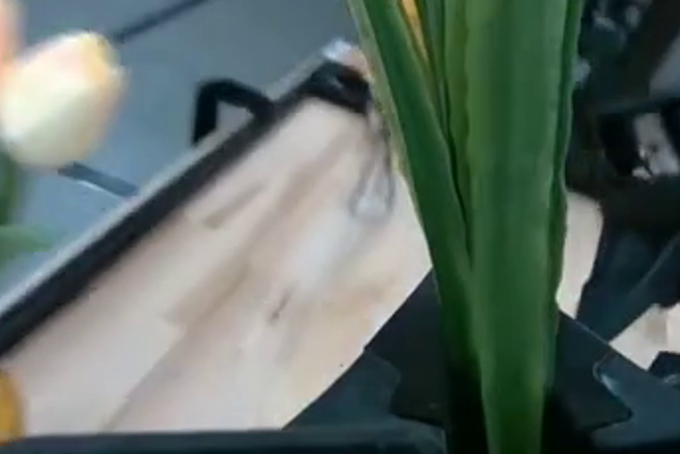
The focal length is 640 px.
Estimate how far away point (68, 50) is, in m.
0.194
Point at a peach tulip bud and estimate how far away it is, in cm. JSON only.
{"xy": [56, 98], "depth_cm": 19.3}
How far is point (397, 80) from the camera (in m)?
0.080
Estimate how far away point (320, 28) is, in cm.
318.7
